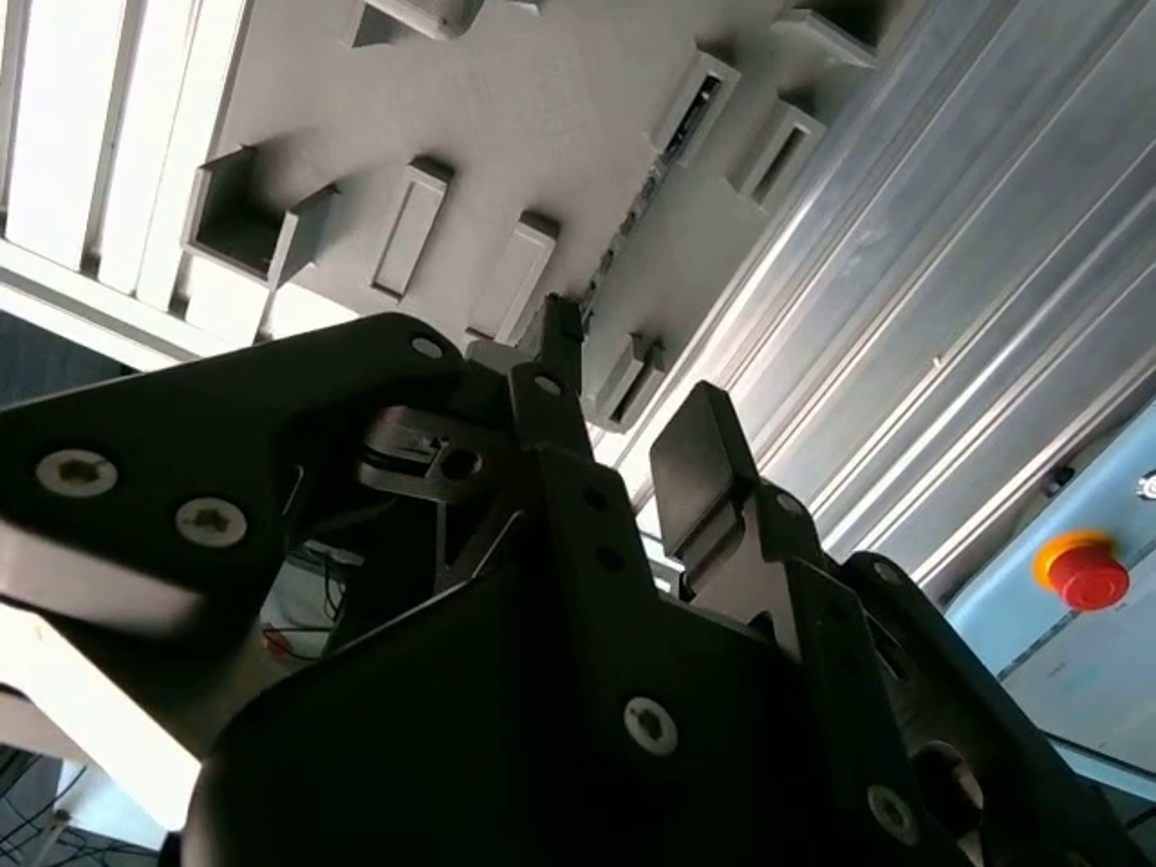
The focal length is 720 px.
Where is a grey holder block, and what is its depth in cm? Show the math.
Location: (262, 244)
Edges: (193, 187), (318, 244)
Size in the image = sqrt((318 - 193)**2 + (244 - 187)**2) = 137 px
Actual size ~ 5.0 cm
Depth = focal length * actual size / size in the image = 720 * 5.0 / 137 = 26.3 cm
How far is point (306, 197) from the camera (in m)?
0.292
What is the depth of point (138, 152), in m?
0.292
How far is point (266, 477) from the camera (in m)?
0.076
